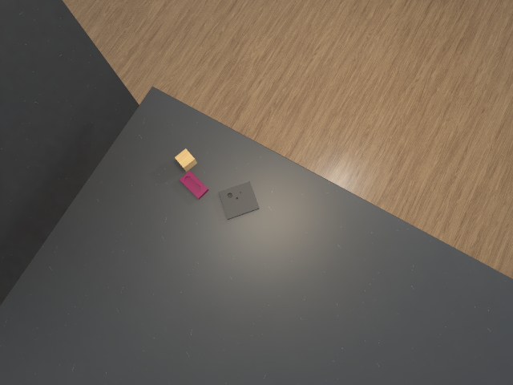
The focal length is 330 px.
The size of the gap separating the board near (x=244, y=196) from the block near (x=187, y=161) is 9 centimetres.
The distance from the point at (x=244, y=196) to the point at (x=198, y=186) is 11 centimetres.
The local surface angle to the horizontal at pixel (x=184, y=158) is 0°.
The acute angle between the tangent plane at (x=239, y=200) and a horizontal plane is 2°.
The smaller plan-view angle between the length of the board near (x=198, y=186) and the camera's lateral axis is 44°.
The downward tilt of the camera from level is 78°.
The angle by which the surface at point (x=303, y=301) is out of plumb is 90°.
